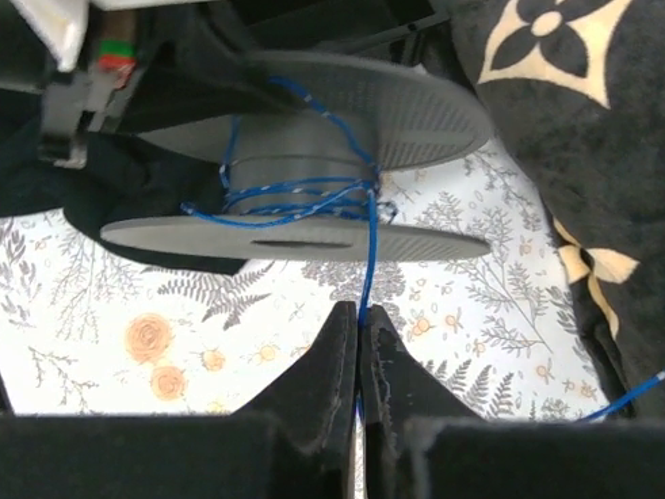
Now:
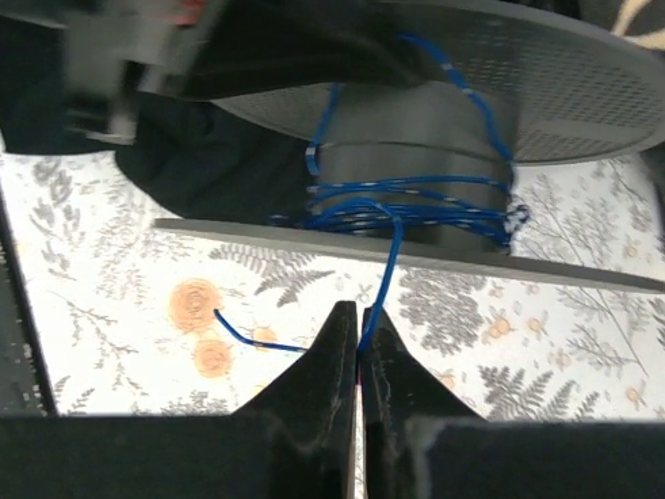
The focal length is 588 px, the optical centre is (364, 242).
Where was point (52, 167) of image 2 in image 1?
[6, 228]
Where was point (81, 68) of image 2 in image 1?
[53, 117]
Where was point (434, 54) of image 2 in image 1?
[298, 91]
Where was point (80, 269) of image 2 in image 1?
[39, 316]
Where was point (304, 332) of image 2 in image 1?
[250, 350]
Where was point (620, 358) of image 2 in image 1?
[528, 341]
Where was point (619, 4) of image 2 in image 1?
[483, 44]
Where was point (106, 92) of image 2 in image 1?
[68, 133]
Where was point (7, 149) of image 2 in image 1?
out of view
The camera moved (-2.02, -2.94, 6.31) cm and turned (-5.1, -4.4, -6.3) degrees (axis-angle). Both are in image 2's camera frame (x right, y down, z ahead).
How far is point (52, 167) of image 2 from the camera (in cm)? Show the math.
Same point in image 1: (6, 228)
Lens distortion: small
Corrected for the turn = (6, 228) rotated by (5.1, 4.4, 6.3) degrees = (69, 142)
Disparity in y = 142 - 167 = -25 px
Pixels from centre = 142 - 242 = -100 px
Depth = (focal length · move down - pixels from centre · move ahead) / disparity = (588 · (-2.94) - (-100) · 6.31) / (-25) = (-1728.72 - (-631)) / (-25) = -1097.72 / (-25) = 43.9 cm
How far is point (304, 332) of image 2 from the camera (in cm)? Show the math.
Same point in image 1: (250, 350)
Lens distortion: small
Corrected for the turn = (250, 350) rotated by (5.1, 4.4, 6.3) degrees = (289, 285)
Disparity in y = 285 - 332 = -47 px
Pixels from centre = 285 - 242 = 43 px
Depth = (focal length · move down - pixels from centre · move ahead) / disparity = (588 · (-2.94) - 43 · 6.31) / (-47) = (-1728.72 - 271.33) / (-47) = -2000.05 / (-47) = 42.6 cm
